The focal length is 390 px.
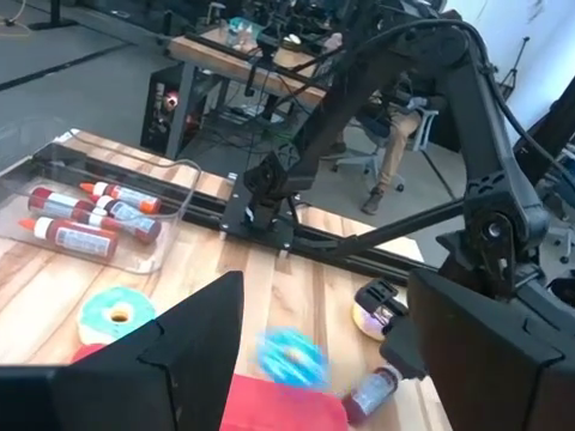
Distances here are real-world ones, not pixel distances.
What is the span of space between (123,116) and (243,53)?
1.432 m

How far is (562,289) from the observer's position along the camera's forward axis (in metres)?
0.720

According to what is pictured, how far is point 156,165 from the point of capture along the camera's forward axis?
30.43 inches

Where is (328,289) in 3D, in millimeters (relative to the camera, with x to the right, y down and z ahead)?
(68, 120, 632)

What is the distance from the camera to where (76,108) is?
2.727 meters

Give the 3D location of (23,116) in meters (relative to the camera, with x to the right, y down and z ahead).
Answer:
(-1.616, -0.605, 2.395)

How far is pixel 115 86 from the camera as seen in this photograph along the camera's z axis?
3.296 metres

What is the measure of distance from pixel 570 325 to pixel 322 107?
0.373 m

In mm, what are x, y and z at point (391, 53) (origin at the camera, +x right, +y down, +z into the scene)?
(116, -182, 433)

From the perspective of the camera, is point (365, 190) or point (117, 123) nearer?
point (117, 123)

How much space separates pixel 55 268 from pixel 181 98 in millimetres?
1559

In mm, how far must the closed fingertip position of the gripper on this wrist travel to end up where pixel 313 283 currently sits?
530

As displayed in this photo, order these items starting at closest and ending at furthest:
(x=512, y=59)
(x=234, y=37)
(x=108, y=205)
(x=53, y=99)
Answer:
(x=108, y=205)
(x=234, y=37)
(x=53, y=99)
(x=512, y=59)

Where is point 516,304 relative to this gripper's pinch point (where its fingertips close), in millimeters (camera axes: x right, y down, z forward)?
(202, 63, 246)

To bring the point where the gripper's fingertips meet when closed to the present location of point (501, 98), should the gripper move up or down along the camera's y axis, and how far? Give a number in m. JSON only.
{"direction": "up", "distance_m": 0.135}

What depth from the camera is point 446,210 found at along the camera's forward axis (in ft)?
2.018

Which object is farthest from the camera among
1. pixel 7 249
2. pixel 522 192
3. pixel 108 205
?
pixel 108 205

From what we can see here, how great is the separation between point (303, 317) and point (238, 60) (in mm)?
1522

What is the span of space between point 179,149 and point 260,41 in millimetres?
722

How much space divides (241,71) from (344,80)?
1.368 m

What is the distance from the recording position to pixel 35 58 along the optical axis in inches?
127.14

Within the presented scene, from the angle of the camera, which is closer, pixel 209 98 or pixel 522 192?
pixel 522 192

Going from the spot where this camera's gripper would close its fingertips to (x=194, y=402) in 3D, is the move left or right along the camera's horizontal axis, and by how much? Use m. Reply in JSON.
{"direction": "left", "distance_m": 0.029}

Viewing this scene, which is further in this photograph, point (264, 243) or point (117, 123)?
point (117, 123)

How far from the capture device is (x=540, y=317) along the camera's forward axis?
346 mm

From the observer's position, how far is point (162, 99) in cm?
231.3

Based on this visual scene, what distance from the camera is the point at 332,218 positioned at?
817 mm
